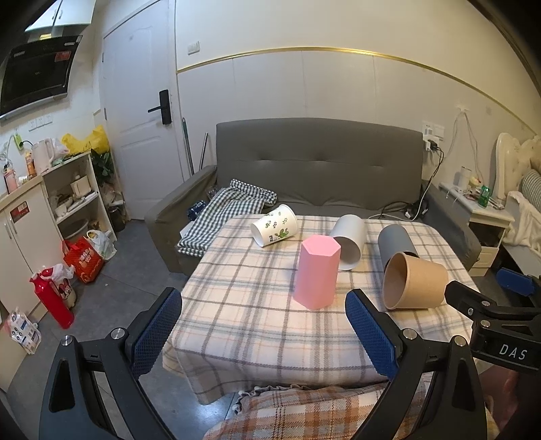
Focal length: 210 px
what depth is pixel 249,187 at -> roughly 108.1 cm
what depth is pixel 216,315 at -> roughly 28.5 cm
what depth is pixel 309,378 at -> roughly 20.2 cm
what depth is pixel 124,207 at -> roughly 169.3 cm
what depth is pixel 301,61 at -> roughly 82.1 cm
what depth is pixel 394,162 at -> roughly 86.1 cm
